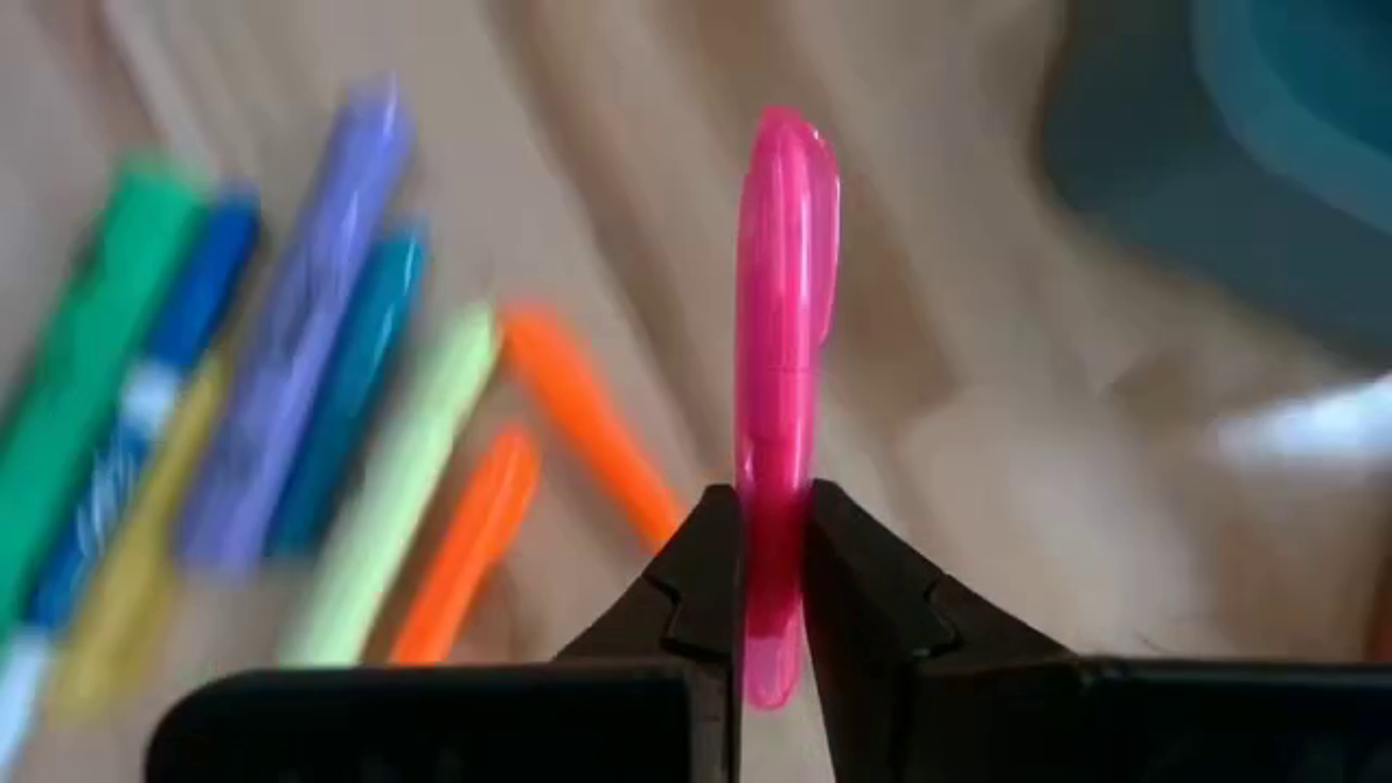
Operator: What's the end-to-end length of the purple marker at [249, 457]?
a. 131 millimetres b. 80 millimetres
Robot: a.
Operator: How about the purple marker at [249, 457], does it exceed 30 millimetres across?
a. No b. Yes
Robot: a.
Operator: Camera-wise, the purple marker at [249, 457] or the pink marker at [790, 205], which is closer?
a. the purple marker b. the pink marker
Robot: b.
